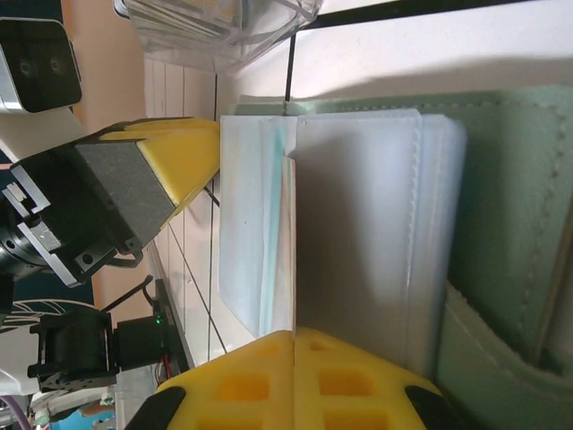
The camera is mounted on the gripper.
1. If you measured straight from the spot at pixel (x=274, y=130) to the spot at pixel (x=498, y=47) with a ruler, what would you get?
approx. 0.075 metres
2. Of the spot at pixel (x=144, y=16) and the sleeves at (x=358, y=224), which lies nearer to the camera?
the sleeves at (x=358, y=224)
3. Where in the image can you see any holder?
(x=509, y=224)
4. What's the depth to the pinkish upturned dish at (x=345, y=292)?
I don't see the pinkish upturned dish anywhere in the frame.
